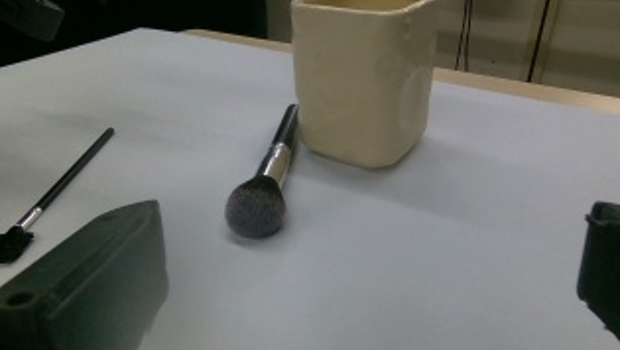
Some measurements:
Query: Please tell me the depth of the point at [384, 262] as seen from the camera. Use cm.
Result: 22.7 cm
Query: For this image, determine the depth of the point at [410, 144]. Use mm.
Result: 310 mm
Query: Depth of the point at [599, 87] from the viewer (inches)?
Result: 51.2 in
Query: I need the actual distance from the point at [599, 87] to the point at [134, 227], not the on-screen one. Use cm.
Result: 157.0 cm
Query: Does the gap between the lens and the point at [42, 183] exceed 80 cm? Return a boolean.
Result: False
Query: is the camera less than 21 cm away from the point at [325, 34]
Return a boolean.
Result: False
